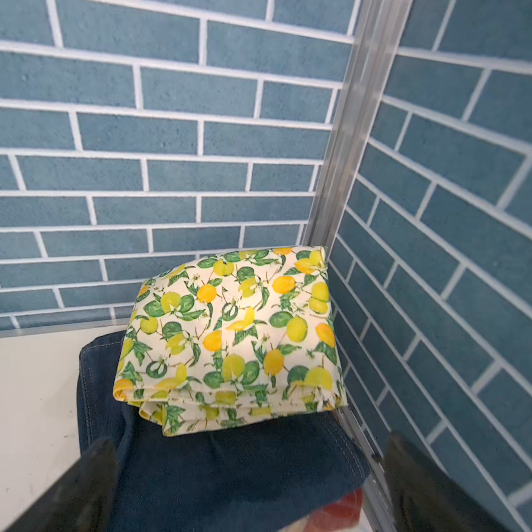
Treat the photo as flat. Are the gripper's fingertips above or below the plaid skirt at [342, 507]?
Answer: The gripper's fingertips appear above the plaid skirt at [342, 507] in the photo.
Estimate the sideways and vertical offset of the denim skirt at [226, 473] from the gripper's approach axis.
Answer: The sideways and vertical offset from the gripper's axis to the denim skirt at [226, 473] is 0.5 in left and 5.8 in down.
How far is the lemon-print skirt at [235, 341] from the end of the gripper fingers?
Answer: The lemon-print skirt at [235, 341] lies roughly 8.1 in from the fingertips.
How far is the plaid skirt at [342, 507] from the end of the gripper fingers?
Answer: The plaid skirt at [342, 507] lies roughly 9.1 in from the fingertips.
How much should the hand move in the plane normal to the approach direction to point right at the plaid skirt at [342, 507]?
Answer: To center the plaid skirt at [342, 507] on the tool axis, the gripper moves 3.4 in right and 7.7 in down.
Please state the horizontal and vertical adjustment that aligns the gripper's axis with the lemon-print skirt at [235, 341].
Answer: To center the lemon-print skirt at [235, 341] on the tool axis, the gripper moves 0.2 in left and 4.0 in down.
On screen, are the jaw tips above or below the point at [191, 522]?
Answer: In the 2D image, the jaw tips are above the point at [191, 522].
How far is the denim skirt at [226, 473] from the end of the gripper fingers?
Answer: The denim skirt at [226, 473] lies roughly 6.7 in from the fingertips.
